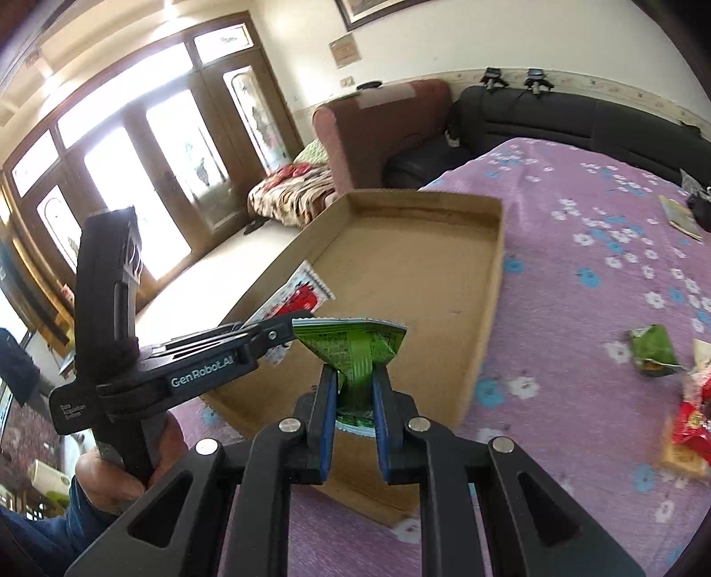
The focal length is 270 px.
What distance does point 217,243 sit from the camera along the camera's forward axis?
2666 mm

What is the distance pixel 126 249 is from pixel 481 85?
6.338 feet

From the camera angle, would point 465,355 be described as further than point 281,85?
No

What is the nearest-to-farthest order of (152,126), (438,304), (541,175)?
1. (438,304)
2. (541,175)
3. (152,126)

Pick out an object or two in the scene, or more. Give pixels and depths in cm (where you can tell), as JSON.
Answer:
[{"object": "box", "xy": [489, 284]}, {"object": "green snack packet", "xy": [356, 344], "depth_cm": 11.2}]

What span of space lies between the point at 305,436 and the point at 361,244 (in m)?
0.260

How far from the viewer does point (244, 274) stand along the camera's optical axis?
1.967m

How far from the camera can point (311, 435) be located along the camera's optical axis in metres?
0.074

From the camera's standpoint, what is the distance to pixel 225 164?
7.972ft

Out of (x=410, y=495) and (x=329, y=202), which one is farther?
(x=329, y=202)

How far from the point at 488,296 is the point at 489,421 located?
4.24 inches

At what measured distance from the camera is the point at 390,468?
0.064 metres

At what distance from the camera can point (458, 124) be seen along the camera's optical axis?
4.173 feet

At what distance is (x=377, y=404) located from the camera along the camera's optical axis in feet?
0.294

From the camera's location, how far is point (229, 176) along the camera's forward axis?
251.9cm

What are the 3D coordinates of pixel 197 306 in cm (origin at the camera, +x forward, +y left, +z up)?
(189.1, 123.7, -4.7)

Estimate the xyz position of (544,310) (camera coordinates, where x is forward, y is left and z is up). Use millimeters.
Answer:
(189, -159, -9)

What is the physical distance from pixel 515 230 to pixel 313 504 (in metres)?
0.326
